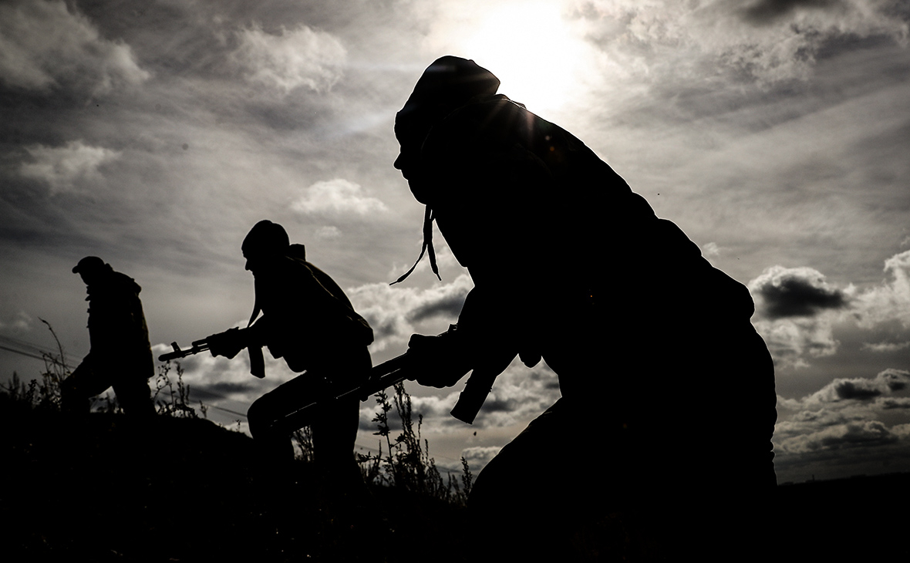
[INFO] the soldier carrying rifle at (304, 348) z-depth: 3.51 meters.
